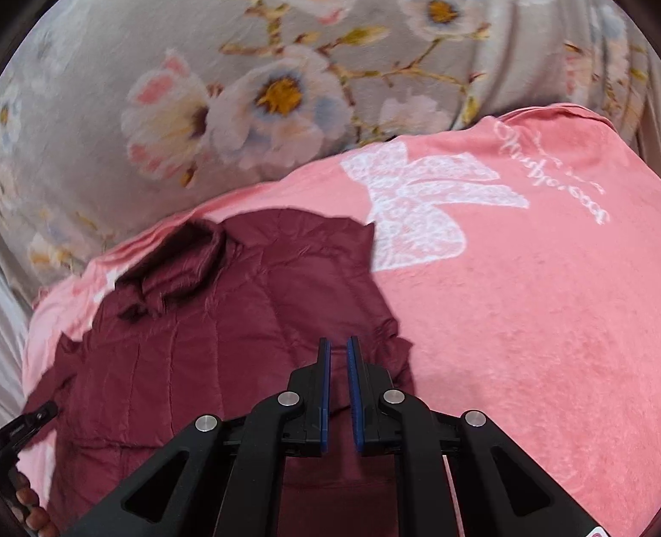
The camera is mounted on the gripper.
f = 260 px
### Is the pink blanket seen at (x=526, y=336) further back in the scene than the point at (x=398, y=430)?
yes

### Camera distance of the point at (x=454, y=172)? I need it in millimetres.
313

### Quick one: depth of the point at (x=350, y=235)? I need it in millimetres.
239

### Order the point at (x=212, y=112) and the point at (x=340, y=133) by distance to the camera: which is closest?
point at (x=212, y=112)

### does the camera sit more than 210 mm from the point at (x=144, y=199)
yes

